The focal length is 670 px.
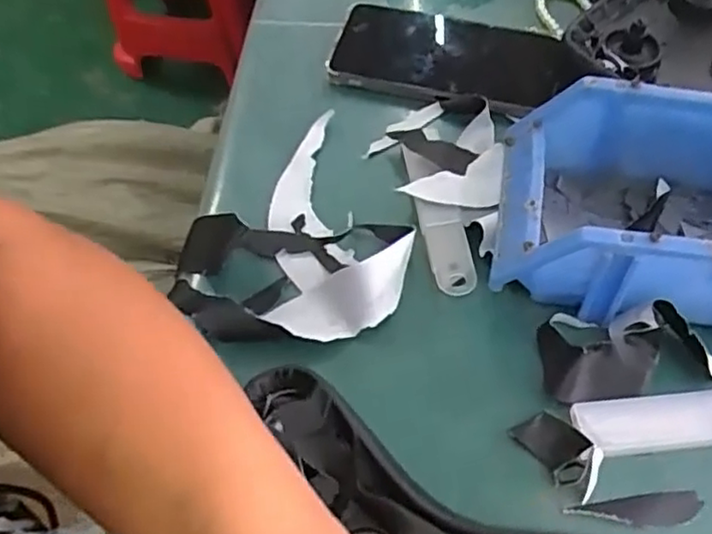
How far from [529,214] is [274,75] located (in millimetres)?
235

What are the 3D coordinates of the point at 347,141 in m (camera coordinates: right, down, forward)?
(-0.005, -0.086, 0.452)

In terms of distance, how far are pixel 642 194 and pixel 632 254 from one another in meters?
0.130

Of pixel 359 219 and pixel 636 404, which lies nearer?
pixel 636 404

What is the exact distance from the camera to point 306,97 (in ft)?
1.565

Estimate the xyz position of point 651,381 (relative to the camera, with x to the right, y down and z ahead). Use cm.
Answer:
(15.3, 5.9, 33.5)

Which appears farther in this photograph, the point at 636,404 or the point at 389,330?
the point at 389,330

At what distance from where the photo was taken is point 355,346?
364 mm

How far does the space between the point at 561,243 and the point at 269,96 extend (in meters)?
0.253

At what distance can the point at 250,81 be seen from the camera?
482 mm

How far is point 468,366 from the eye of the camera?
34.8 centimetres

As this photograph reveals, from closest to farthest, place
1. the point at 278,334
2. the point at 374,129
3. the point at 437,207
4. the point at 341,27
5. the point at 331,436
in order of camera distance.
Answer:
the point at 331,436, the point at 278,334, the point at 437,207, the point at 374,129, the point at 341,27

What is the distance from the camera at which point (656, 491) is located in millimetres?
310

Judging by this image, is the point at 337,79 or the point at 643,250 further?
the point at 337,79

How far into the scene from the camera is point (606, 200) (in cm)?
40.9

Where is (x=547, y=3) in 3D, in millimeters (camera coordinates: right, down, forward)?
(164, -227, 545)

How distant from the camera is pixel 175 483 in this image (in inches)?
8.97

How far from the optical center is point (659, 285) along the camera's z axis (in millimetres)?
326

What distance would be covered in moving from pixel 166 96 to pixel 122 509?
1736 mm

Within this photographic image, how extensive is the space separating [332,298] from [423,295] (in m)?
0.054

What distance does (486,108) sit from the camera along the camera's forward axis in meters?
0.442

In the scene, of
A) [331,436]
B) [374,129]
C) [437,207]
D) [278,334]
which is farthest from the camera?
[374,129]

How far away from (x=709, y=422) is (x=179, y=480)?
24.8 centimetres
